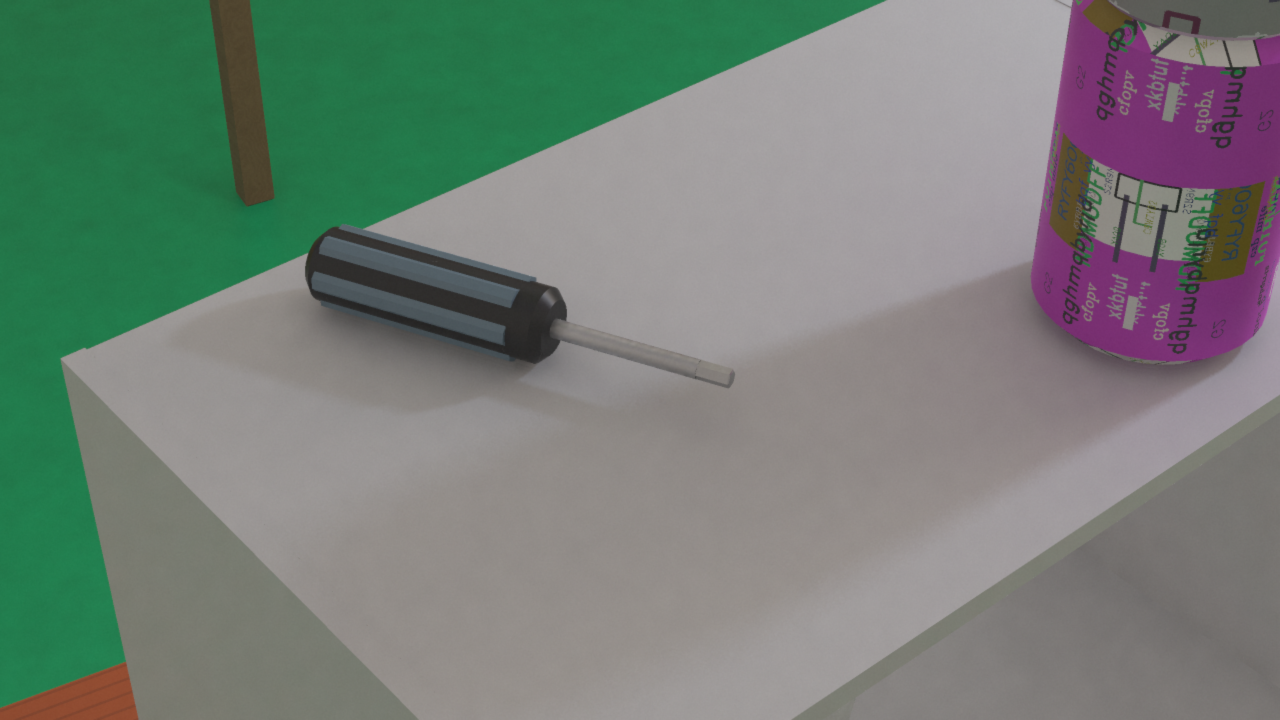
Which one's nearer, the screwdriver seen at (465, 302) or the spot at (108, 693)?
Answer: The screwdriver seen at (465, 302) is closer to the camera.
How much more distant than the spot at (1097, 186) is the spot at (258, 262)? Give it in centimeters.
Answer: Depth difference is 238.7cm.
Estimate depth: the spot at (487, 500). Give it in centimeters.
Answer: About 55.2cm.
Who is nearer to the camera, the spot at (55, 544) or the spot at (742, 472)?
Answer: I'd say the spot at (742, 472).
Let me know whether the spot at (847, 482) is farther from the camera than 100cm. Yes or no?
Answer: no
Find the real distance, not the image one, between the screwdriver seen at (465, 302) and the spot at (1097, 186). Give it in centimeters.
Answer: Roughly 18.0cm.
